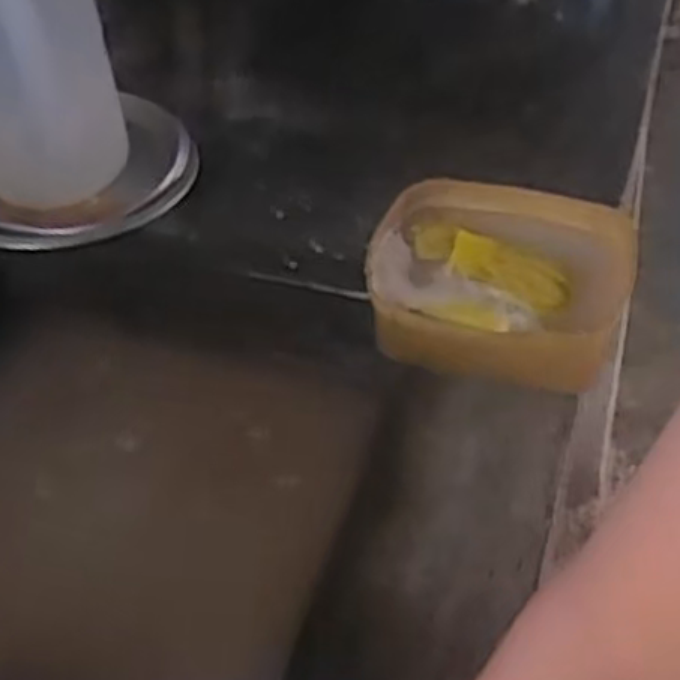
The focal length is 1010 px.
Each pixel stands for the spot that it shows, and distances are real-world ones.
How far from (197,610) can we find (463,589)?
24.4 cm

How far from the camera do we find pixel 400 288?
0.77 meters

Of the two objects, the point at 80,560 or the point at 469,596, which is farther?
the point at 80,560

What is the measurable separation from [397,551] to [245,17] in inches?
31.72

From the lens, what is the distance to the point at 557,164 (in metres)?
1.00

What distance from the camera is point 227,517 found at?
82.8 centimetres

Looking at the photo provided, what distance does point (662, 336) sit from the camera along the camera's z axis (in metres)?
1.90

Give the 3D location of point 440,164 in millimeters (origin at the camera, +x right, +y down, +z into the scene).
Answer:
(102, -178, 1004)

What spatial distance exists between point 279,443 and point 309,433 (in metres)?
0.03

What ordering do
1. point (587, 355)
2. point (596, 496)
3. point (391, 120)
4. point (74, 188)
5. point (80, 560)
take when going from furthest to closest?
point (596, 496) → point (391, 120) → point (74, 188) → point (80, 560) → point (587, 355)

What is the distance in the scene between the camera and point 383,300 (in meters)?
0.75

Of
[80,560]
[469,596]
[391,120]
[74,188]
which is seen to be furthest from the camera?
[391,120]

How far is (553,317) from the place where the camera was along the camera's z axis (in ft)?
2.40

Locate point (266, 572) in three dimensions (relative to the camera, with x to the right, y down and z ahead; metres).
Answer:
(-0.055, 0.177, 0.808)

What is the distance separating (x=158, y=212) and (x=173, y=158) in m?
0.09

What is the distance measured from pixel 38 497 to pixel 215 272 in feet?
0.75

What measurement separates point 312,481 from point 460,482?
154mm

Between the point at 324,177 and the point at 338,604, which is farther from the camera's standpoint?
the point at 324,177

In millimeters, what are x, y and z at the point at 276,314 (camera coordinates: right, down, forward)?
(-55, -23, 902)

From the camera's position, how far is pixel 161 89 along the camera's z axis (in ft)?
3.47

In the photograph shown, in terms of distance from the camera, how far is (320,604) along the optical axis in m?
0.66

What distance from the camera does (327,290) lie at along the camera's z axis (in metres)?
0.87

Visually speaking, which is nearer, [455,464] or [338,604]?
[338,604]
